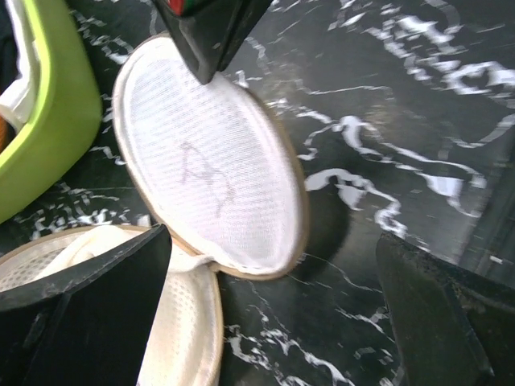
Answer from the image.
<question>how far from the lime-green plastic basin at (51, 142) are the gripper tips right now
Report lengths in centimetres. Leave out the unit.</question>
<answer>22.5</answer>
